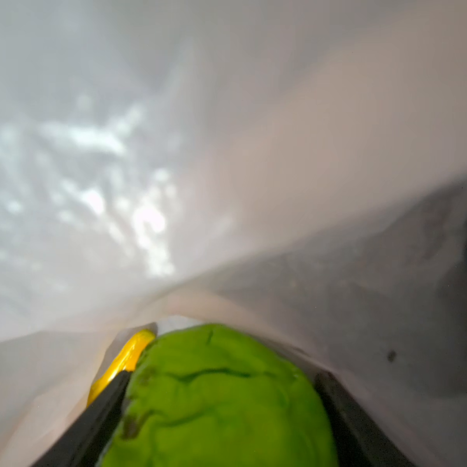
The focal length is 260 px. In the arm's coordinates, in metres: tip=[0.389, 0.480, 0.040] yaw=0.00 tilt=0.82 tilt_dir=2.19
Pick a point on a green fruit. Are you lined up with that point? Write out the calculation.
Green fruit: at (223, 408)
Where the gripper would land if lowered vertically: (223, 383)
Error right in the image ≈ 0.016 m
Error up in the image ≈ 0.003 m
Image right, in the arm's axes = (cos(yaw), sin(yaw)) = (cos(0.00), sin(0.00)) = (1.000, 0.000)
Image up, in the arm's axes = (-sin(yaw), cos(yaw)) = (0.000, 1.000)
Move = error right × image right + error up × image up = 0.016 × (1.000, 0.000) + 0.003 × (0.000, 1.000) = (0.016, 0.003) m
Goal = tip + move = (0.389, 0.480) + (0.016, 0.003) = (0.405, 0.483) m
Length of the move = √(0.016² + 0.003²) = 0.016 m
Lined up (within 0.02 m)? 0.016 < 0.02, so yes
